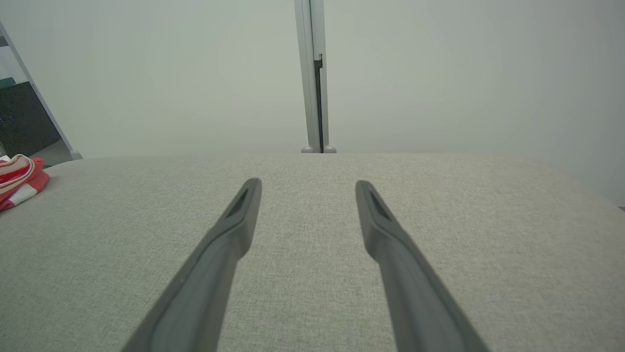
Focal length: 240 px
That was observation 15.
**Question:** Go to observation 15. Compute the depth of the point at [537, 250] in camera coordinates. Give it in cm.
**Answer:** 21.9

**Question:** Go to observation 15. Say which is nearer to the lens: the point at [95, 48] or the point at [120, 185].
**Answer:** point at [120, 185]

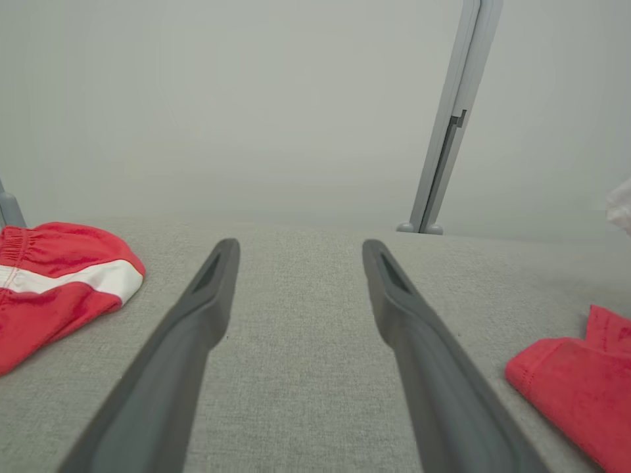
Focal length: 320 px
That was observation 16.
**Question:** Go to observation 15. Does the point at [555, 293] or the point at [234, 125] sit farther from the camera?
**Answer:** point at [234, 125]

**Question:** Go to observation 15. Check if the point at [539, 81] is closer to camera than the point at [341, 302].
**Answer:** no

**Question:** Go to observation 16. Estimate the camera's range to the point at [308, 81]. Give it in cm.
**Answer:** 61.0

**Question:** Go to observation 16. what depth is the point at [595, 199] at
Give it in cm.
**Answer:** 71.6

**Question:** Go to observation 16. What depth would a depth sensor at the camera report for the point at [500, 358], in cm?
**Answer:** 26.1

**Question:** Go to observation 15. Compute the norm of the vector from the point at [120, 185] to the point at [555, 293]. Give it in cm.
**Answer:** 55.9

